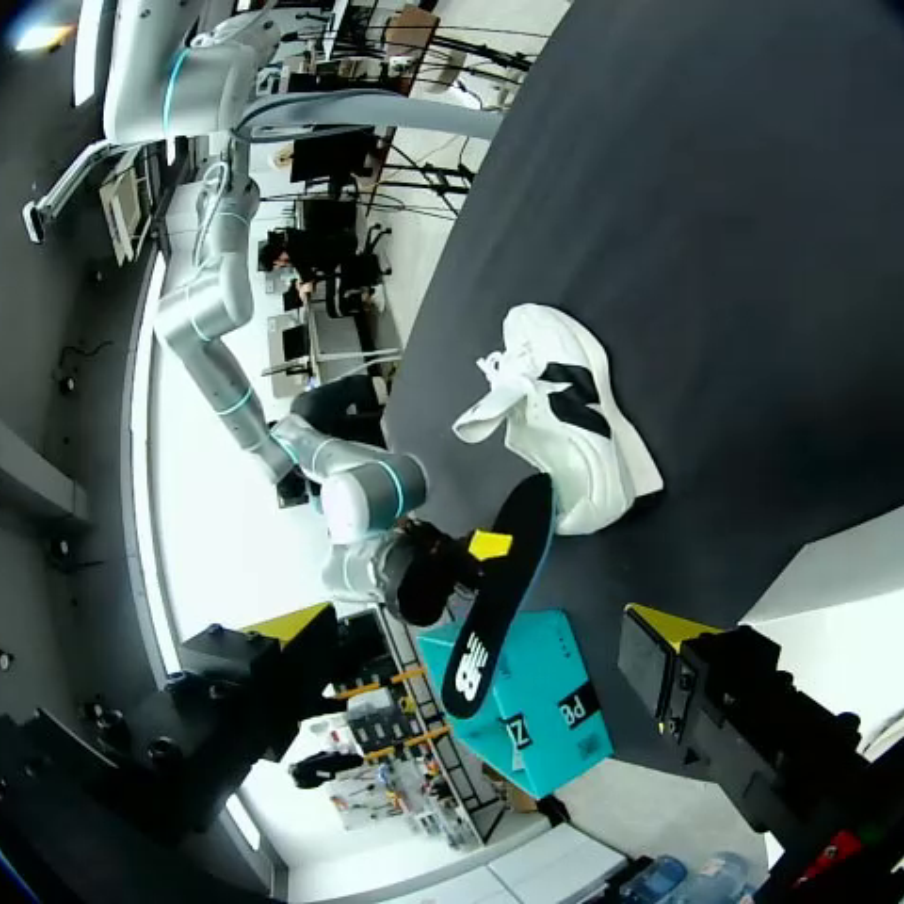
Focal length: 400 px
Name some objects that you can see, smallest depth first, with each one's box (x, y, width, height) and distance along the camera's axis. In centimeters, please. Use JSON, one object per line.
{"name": "white sneaker", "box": [454, 305, 209, 230], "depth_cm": 41.1}
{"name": "teal box", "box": [418, 610, 196, 189], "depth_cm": 49.1}
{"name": "black computer monitor", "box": [290, 126, 87, 57], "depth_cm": 93.5}
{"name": "black office chair", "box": [326, 224, 66, 94], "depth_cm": 320.5}
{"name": "black computer monitor", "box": [281, 326, 30, 37], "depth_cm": 336.7}

